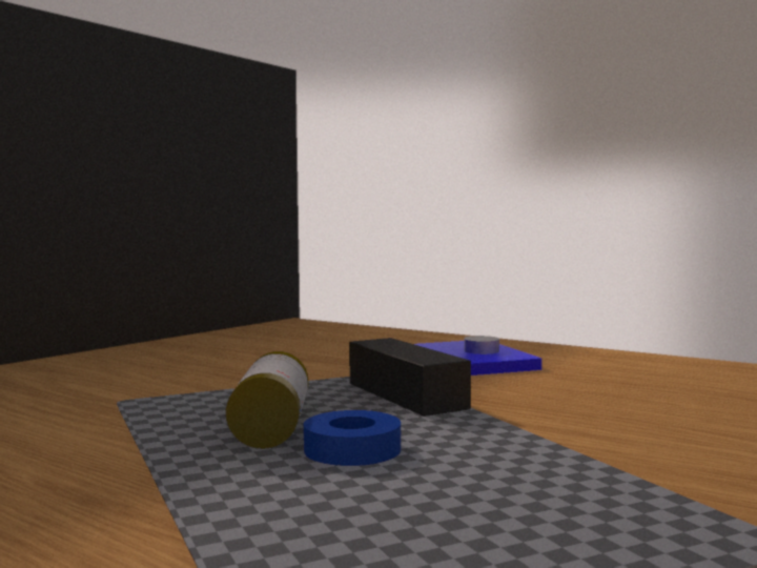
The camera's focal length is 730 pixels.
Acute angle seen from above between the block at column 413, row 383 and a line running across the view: 62°
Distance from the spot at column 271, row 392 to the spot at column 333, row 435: 6 cm
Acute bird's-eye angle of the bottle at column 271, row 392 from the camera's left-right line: 88°
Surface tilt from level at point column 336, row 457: 90°
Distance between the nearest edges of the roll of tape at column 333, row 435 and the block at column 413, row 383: 7 cm
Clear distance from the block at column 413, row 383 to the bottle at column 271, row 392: 6 cm
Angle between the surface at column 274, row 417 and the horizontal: 90°
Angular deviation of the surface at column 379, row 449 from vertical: 0°
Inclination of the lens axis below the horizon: 5°
